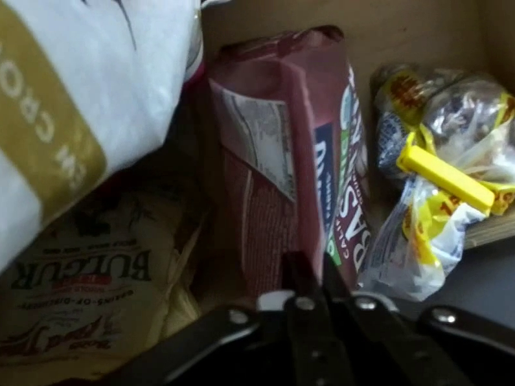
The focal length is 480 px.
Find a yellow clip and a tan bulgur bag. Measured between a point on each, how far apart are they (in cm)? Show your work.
Yellow clip: pixel (447, 181), depth ≈ 24.7 cm
Tan bulgur bag: pixel (85, 285), depth ≈ 27.5 cm
Gap across the image ≈ 20.5 cm
Depth gap = 27.5 − 24.7 = 2.8 cm
Straight-line distance = √(gap across the image² + depth gap²) = √(20.5² + 2.8²) = 20.7 cm
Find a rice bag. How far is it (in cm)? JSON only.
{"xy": [291, 155], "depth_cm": 16.1}
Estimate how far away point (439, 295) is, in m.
0.275
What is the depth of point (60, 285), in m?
0.280
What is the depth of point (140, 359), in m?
0.104
